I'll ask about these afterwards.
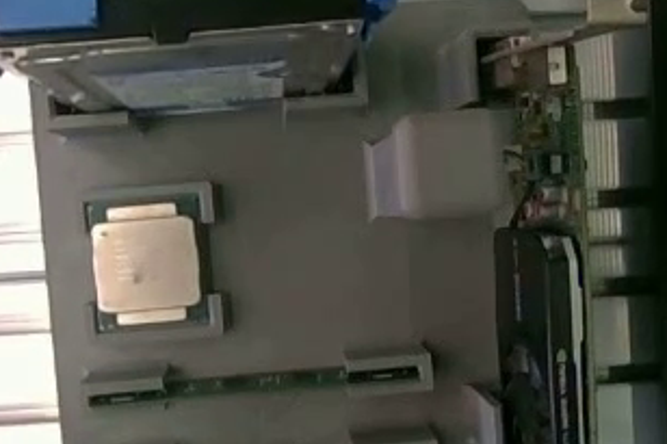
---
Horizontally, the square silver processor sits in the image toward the left.
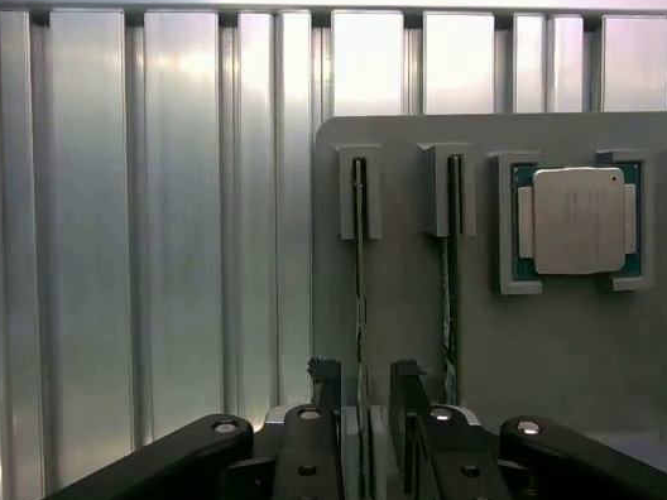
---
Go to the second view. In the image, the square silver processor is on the right.
